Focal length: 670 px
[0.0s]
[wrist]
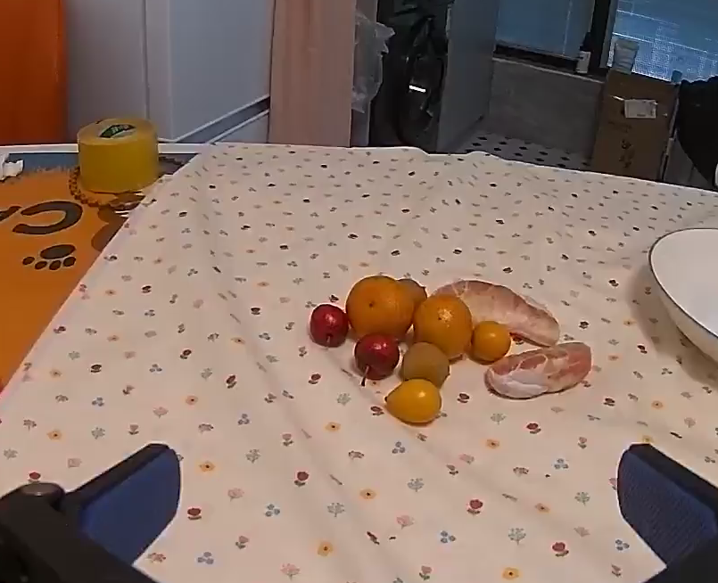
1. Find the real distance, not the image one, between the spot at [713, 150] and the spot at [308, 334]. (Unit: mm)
1169 millimeters
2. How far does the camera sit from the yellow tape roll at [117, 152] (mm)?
577 millimeters
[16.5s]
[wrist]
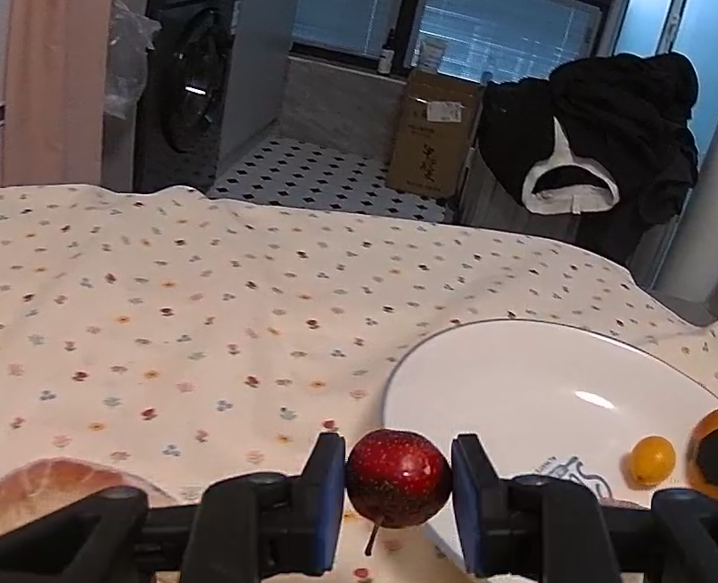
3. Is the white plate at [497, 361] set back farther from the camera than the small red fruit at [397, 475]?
Yep
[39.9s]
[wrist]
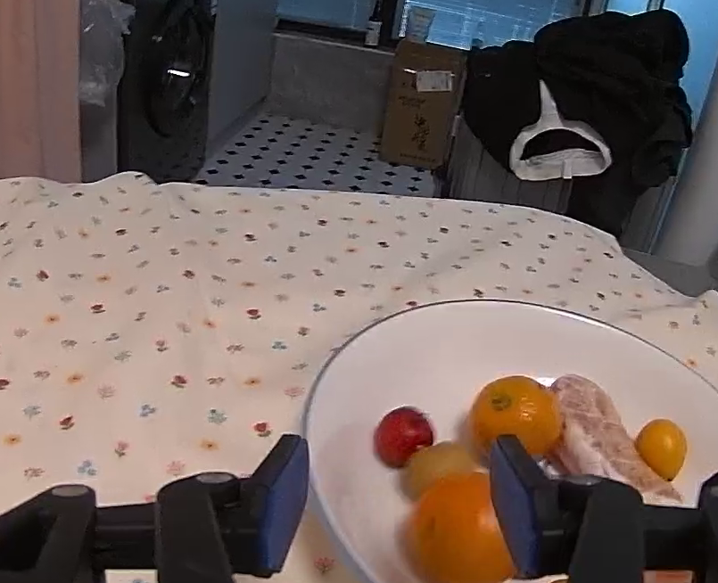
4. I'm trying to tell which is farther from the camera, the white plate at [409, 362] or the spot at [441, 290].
The spot at [441, 290]
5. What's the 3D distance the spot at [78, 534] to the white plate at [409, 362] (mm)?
222 millimeters
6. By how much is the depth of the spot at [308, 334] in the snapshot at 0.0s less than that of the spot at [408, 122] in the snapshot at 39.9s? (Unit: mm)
1999 millimeters
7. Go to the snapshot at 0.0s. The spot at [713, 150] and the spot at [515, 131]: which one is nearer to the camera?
The spot at [713, 150]
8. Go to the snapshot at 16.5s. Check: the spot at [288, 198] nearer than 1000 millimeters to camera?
Nope
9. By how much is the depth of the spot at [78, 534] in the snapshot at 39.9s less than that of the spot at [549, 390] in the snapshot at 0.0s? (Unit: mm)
295 millimeters
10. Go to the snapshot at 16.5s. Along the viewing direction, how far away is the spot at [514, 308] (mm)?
446 millimeters
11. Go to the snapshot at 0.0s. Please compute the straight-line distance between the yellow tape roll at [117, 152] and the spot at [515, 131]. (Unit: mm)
2631 millimeters
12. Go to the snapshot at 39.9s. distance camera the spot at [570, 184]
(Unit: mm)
1191 millimeters
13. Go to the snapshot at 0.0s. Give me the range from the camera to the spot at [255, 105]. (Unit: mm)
1339 millimeters
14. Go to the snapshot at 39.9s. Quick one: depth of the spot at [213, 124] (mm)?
2216 millimeters
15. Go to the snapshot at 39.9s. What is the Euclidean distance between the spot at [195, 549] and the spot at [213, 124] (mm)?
2273 millimeters
